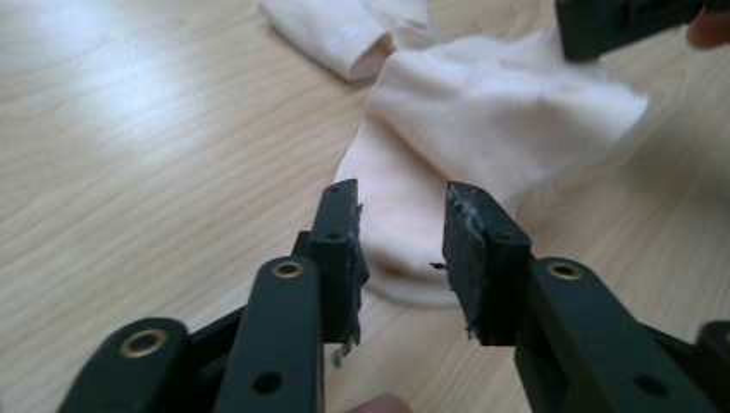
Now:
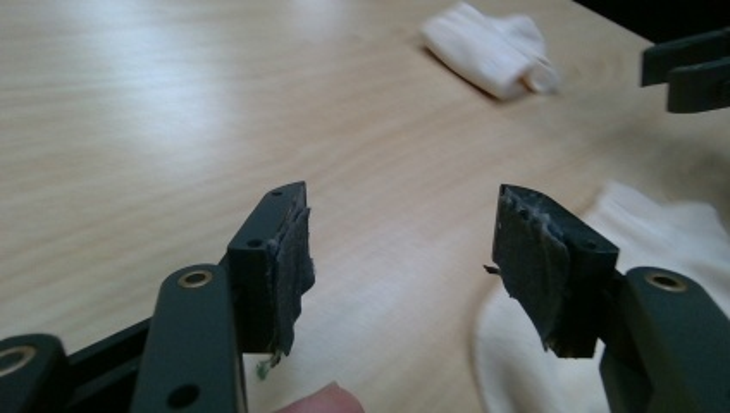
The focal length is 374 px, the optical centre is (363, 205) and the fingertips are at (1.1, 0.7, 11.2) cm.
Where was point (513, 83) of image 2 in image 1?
[365, 59]
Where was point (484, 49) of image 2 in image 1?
[330, 19]
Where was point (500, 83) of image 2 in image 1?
[348, 62]
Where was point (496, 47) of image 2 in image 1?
[345, 14]
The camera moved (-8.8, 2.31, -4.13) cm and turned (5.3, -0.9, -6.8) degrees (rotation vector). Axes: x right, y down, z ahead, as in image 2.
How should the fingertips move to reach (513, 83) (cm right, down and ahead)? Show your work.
In image 1: (365, 59)
Lens distortion: small
Corrected for the turn = (365, 59) rotated by (-5.3, 0.9, 6.8) degrees = (385, 99)
Disparity in x = 385 − 513 = -128 px
Pixels from centre = 385 − 363 = 22 px
Depth = (focal length × move right − pixels from centre × move ahead) ÷ disparity = (374 × (-8.8) − 22 × (-4.13)) ÷ (-128) = (-3291.2 − (-90.86)) ÷ (-128) = -3200.34 ÷ (-128) = 25.0 cm
Right of the camera = (x − centre x) × depth ÷ focal length = (513 − 363) × 25.0 ÷ 374 = 10.0 cm
Down from the camera = (y − centre y) × depth ÷ focal length = (83 − 205) × 25.0 ÷ 374 = -8.2 cm
Offset = (right, down, depth) − fingertips = (10.0, -8.2, 25.0) − (1.1, 0.7, 11.2) = (8.9, -8.9, 13.8) cm
Would the fingertips close on that exact spot? no
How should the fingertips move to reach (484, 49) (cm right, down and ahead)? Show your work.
In image 1: (330, 19)
Lens distortion: small
Corrected for the turn = (330, 19) rotated by (-5.3, 0.9, 6.8) degrees = (356, 58)
Disparity in x = 356 − 484 = -128 px
Pixels from centre = 356 − 363 = -7 px
Depth = (focal length × move right − pixels from centre × move ahead) ÷ disparity = (374 × (-8.8) − (-7) × (-4.13)) ÷ (-128) = (-3291.2 − 28.91) ÷ (-128) = -3320.11 ÷ (-128) = 25.9 cm
Right of the camera ≈ 8.5 cm
Down from the camera ≈ -11.0 cm
Offset = (right, down, depth) − fingertips = (8.5, -11.0, 25.9) − (1.1, 0.7, 11.2) = (7.4, -11.7, 14.7) cm
Would the fingertips close on that exact spot? no
